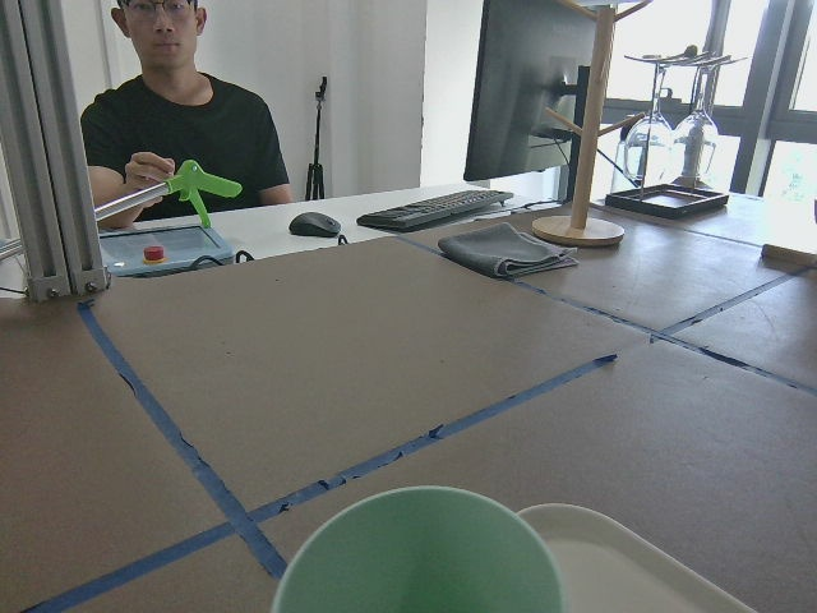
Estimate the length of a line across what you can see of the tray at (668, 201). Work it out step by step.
True size: about 22.3 cm
Edges: (605, 201), (727, 201)
Apparent size = 727 - 605 = 122 px
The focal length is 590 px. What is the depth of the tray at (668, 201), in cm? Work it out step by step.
Depth = focal length * true size / apparent size = 590 * 22.3 / 122 = 107.8 cm
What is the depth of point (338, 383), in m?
0.43
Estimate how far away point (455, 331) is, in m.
0.53
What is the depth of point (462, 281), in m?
0.65
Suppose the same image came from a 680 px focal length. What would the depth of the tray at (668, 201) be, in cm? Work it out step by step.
Depth = focal length * true size / apparent size = 680 * 22.3 / 122 = 124.3 cm
